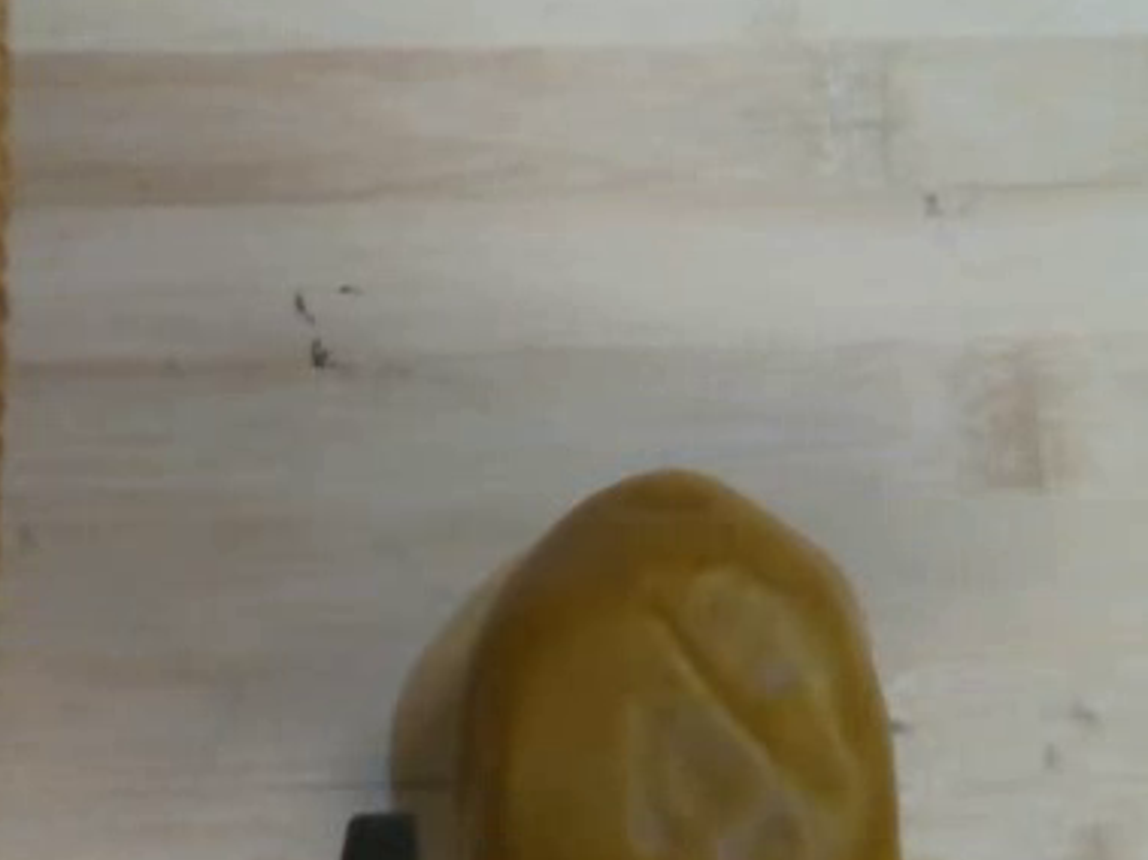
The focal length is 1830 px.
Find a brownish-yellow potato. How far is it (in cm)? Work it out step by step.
Pixel: (673, 746)
Endpoints: (460, 829), (896, 813)
Apparent span = √((896 - 460)² + (829 - 813)²) = 436 px
Physical span ≈ 5.0 cm
Distance from the camera = focal length × physical span / apparent span = 1830 × 5.0 / 436 = 21.0 cm
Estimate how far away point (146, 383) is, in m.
0.265
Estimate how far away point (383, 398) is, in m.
0.266
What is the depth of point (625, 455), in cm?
26.6
